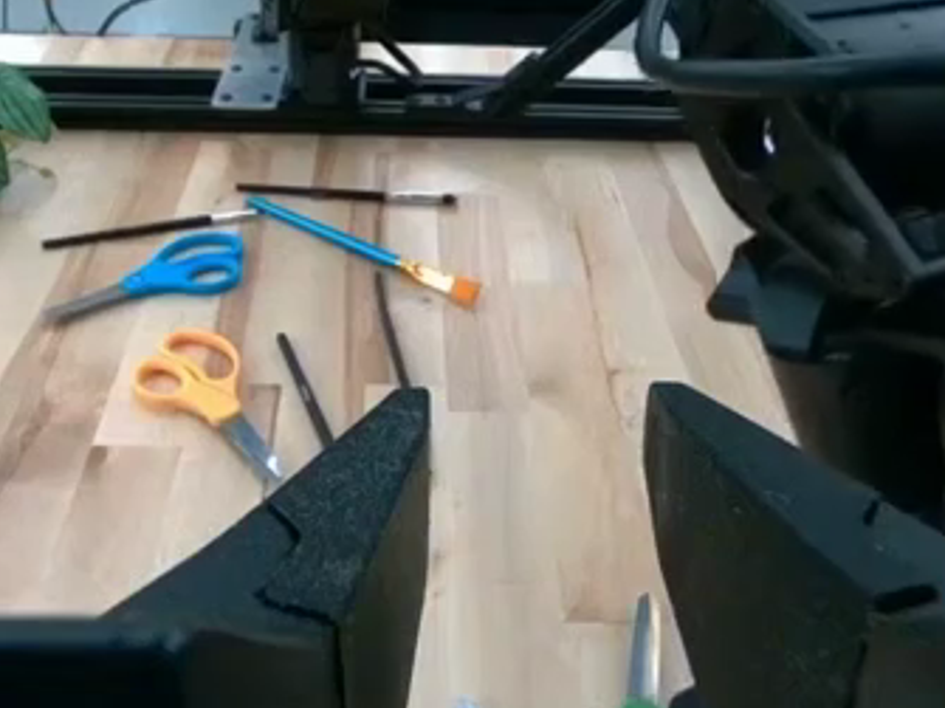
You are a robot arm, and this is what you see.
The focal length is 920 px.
the brush at (461, 286) distance along gripper axis (centimetres)	42
